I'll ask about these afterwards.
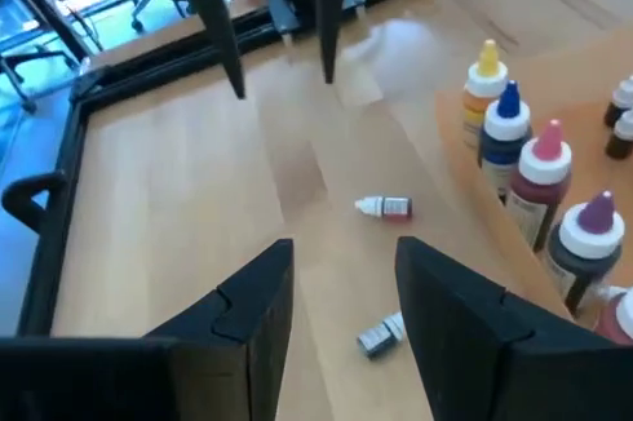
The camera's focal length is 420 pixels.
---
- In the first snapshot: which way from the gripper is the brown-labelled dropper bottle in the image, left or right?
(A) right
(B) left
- A
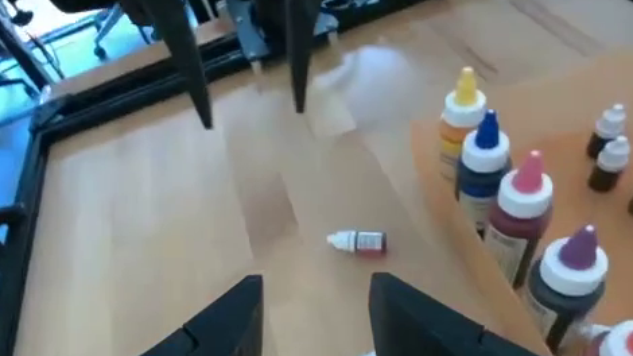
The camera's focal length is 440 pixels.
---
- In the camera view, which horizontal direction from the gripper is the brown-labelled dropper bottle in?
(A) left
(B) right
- B
